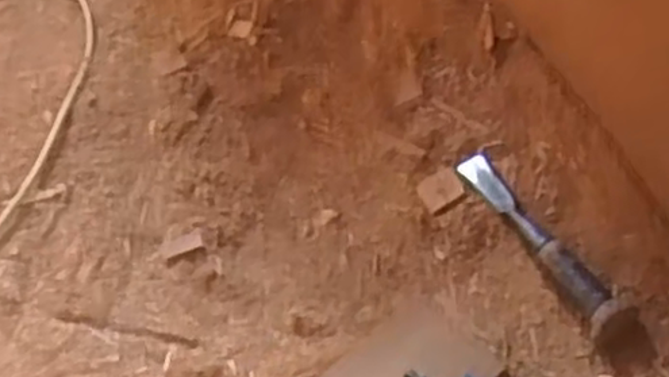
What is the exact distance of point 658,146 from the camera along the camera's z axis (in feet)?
2.65

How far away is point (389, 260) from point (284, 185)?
145 mm

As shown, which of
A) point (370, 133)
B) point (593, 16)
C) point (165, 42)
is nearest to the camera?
point (593, 16)

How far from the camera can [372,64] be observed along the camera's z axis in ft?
3.54

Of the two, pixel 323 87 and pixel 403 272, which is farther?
pixel 323 87

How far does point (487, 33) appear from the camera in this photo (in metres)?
1.04

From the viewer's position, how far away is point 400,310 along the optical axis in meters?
0.90

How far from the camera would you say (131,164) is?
1023 millimetres

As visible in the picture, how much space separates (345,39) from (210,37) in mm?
163

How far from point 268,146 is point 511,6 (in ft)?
1.00

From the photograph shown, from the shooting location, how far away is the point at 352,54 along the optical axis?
1094mm

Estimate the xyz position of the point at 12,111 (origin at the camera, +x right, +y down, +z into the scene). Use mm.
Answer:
(-361, -87, 1081)

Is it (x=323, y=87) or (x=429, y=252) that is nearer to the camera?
(x=429, y=252)

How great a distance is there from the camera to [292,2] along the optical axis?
1.16 m

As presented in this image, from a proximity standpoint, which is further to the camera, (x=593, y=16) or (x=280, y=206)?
(x=280, y=206)

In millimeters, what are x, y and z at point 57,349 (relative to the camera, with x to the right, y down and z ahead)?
(-253, 147, 882)

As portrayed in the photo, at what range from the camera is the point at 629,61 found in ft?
2.66

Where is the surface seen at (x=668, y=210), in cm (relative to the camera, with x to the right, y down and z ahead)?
(29.7, 1.9, 84.3)

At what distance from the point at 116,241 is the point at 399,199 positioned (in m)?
0.29

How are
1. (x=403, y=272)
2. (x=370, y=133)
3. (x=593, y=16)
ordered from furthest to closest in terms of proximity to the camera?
(x=370, y=133)
(x=403, y=272)
(x=593, y=16)

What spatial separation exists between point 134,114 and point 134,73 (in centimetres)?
6.3

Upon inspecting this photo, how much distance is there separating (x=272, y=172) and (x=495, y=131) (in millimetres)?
238

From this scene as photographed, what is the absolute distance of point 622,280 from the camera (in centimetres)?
86.3
